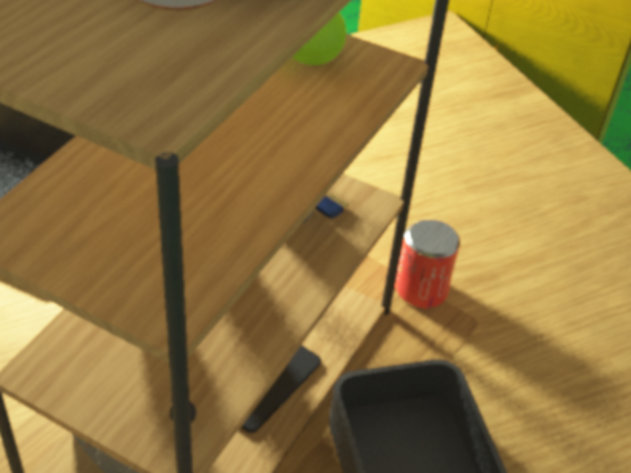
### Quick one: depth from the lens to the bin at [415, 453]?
1.155 meters

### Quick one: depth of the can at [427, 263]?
1.261 meters

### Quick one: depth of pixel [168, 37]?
0.674 meters

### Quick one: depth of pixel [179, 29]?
0.682 meters

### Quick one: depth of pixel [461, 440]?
1.173 meters

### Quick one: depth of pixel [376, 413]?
1.192 meters

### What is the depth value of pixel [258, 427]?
1.144 meters

